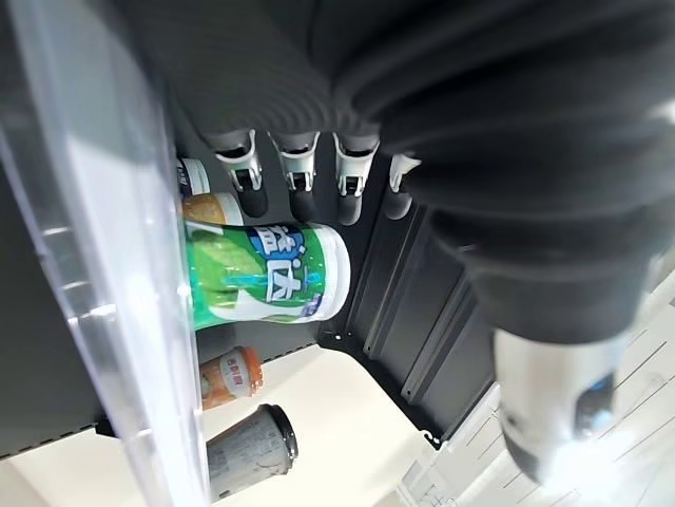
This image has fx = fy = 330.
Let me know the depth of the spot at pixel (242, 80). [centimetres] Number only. 7
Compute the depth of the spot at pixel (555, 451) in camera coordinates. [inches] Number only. 3
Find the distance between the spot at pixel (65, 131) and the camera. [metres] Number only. 0.07
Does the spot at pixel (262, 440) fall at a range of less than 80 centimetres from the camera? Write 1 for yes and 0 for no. 1
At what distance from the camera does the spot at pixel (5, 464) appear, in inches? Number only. 16
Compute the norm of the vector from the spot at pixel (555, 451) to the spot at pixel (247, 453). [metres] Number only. 0.35
